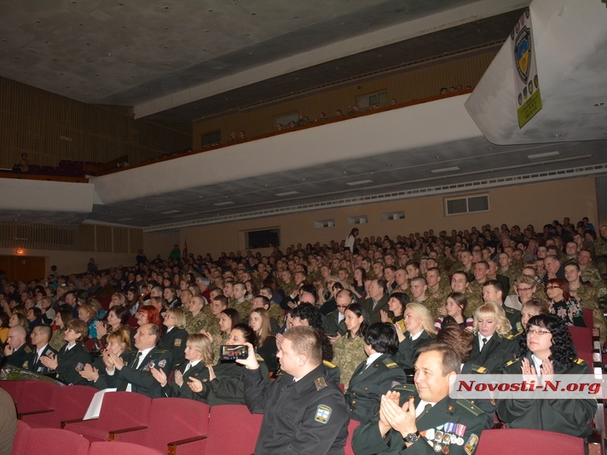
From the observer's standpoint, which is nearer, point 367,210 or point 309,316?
point 309,316

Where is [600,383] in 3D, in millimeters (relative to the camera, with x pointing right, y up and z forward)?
(1372, -719, 2463)

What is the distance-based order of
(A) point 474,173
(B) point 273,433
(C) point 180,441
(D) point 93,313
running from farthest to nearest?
1. (A) point 474,173
2. (D) point 93,313
3. (C) point 180,441
4. (B) point 273,433

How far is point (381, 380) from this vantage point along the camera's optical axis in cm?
276

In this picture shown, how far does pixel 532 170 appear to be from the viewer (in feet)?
38.2

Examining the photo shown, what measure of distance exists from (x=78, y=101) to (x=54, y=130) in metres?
1.16

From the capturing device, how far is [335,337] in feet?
14.6

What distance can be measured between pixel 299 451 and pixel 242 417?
71 cm

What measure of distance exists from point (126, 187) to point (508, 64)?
9.60 meters

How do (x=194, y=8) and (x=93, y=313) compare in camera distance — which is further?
(x=194, y=8)

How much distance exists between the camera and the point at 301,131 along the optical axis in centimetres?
1063

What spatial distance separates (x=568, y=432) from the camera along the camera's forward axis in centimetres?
234

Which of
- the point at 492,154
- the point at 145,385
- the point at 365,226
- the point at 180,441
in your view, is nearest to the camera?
the point at 180,441

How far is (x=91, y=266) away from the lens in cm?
1469

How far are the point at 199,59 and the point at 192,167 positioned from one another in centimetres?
280

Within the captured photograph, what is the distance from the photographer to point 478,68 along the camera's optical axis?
42.6 ft

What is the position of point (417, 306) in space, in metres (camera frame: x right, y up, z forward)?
(0.79, -0.55, 3.68)

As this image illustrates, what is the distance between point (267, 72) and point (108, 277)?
6483mm

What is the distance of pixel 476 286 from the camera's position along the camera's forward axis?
532 cm

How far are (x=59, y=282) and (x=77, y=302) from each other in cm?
424

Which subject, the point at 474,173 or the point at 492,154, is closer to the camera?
the point at 492,154

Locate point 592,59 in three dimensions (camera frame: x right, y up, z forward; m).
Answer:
(2.60, 1.52, 4.80)

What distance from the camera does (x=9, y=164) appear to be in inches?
541
